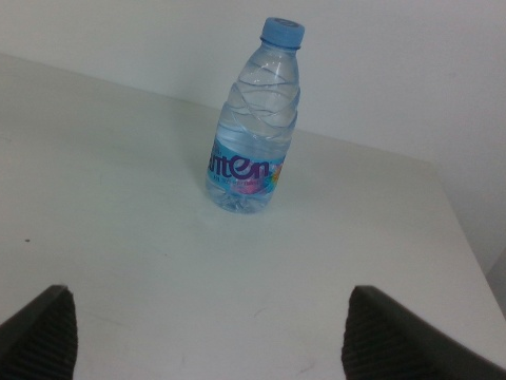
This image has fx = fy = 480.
To reach the blue cap at <284, 32>, does the gripper need to move down or up in the image?
up
From the gripper, is the blue cap at <284, 32> toward the right or left edge of the image?
right
What is the camera-frame offset (left/right, up/down, forward/back) of the blue cap at <284, 32> relative to the bottle at <257, 119>?
1.5 centimeters to the right, 6.1 centimeters up, 2.7 centimeters back
